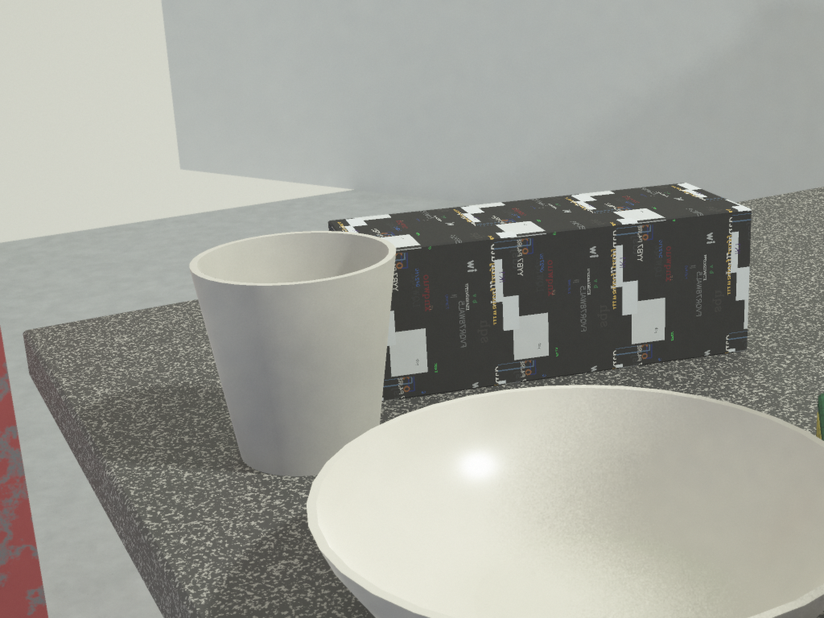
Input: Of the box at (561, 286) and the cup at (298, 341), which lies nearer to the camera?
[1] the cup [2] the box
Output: [1]
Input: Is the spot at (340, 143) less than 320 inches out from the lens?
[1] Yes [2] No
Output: [1]
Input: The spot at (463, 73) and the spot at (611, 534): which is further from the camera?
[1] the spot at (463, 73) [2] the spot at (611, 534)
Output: [1]
